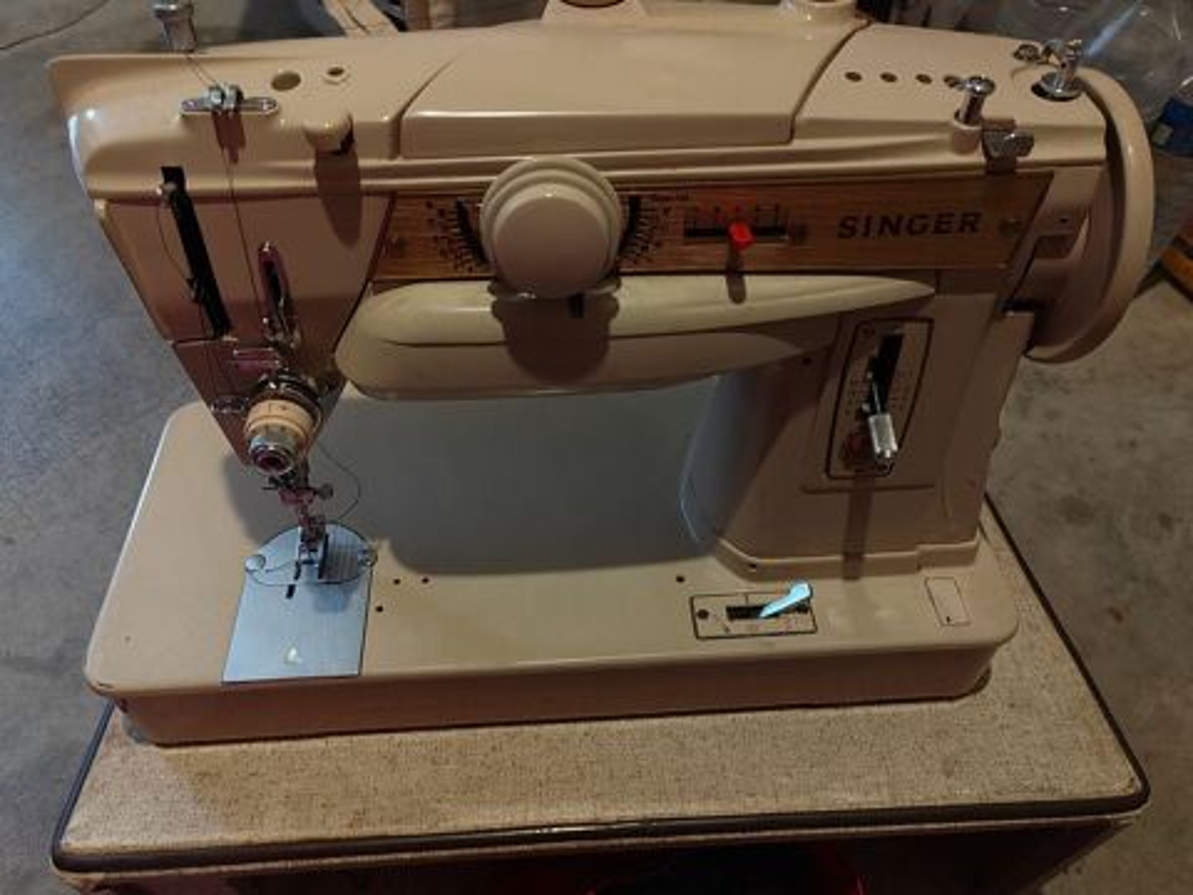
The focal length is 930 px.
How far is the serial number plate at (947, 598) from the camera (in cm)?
38.2
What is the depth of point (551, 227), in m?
0.257
